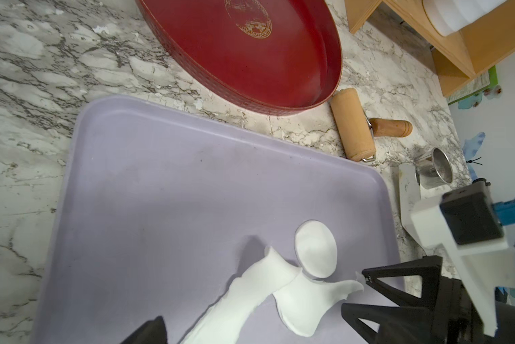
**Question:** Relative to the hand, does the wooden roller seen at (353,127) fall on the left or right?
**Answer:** right

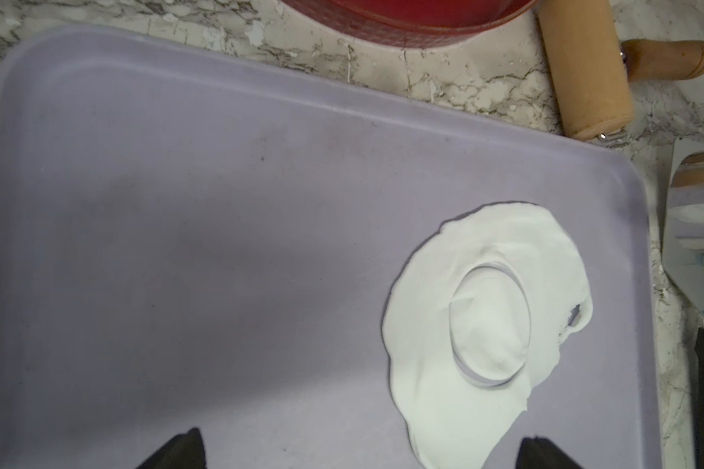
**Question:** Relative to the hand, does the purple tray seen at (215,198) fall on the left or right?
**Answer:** left

